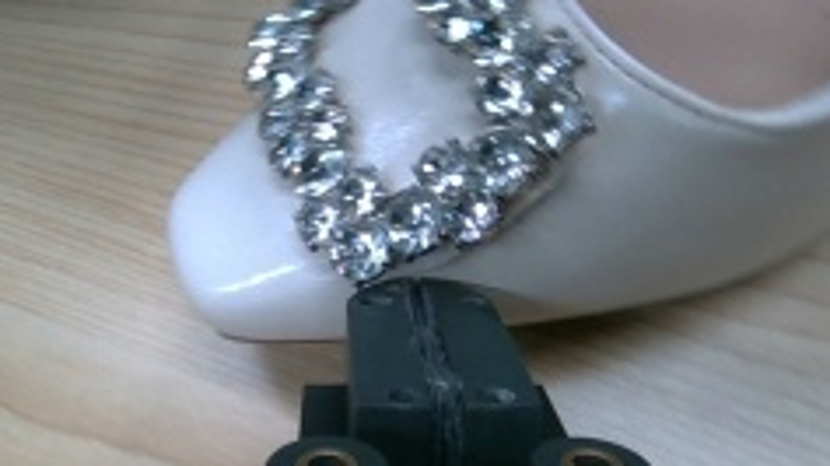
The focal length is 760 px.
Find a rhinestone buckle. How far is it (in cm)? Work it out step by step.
Pixel: (376, 225)
Edge pixels: (294, 181), (526, 12)
Size in pixels = √((526 - 294)² + (181 - 12)²) = 287 px
Actual size ≈ 3.8 cm
Distance = focal length · actual size / size in pixels = 760 · 3.8 / 287 = 10.1 cm
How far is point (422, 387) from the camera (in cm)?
7.8
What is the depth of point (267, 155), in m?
0.112
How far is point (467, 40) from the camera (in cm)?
9.9
